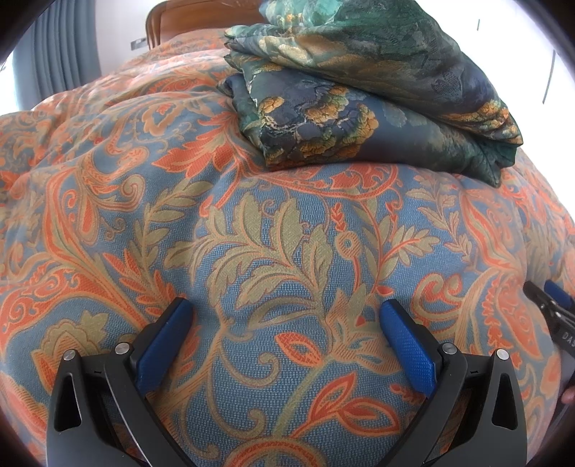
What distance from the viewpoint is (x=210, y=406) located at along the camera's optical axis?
0.066m

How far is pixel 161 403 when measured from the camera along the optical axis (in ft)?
0.207

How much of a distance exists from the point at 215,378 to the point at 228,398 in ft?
0.035

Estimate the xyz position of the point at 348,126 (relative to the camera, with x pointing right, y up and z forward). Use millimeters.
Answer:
(38, 67, 116)

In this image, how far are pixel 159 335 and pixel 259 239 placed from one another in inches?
2.48

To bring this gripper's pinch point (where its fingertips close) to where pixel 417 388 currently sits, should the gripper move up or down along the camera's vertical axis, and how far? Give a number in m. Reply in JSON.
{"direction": "down", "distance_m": 0.024}

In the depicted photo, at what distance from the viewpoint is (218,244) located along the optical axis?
105mm

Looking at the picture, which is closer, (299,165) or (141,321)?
(141,321)

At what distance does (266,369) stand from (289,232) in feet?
0.210

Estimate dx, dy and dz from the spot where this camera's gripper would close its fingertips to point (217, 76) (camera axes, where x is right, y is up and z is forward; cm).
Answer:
(-9.3, 26.0, 10.5)

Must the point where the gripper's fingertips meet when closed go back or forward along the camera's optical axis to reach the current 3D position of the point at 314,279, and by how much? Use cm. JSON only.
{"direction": "back", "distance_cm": 3.2}

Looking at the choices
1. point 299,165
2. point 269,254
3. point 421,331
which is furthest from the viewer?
point 299,165

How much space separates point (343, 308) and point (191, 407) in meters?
0.081

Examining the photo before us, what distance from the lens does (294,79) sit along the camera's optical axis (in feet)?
0.393

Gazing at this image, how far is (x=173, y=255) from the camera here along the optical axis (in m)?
0.102

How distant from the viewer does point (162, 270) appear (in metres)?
0.098

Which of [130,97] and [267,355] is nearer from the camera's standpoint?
[267,355]

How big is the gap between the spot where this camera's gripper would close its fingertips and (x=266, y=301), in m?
0.039

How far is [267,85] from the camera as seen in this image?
0.397 feet

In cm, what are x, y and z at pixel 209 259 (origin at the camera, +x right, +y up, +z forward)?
(-3.6, -1.0, 10.2)

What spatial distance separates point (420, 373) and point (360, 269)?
5.7 centimetres

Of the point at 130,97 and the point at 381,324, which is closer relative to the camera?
the point at 381,324

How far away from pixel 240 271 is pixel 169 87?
0.271 m

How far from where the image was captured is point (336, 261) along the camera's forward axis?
10.2 cm

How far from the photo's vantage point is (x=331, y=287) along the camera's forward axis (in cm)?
9.8

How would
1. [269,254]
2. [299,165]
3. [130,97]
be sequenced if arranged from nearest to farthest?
[269,254], [299,165], [130,97]

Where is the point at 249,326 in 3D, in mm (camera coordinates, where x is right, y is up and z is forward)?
(-15, -38, 89)
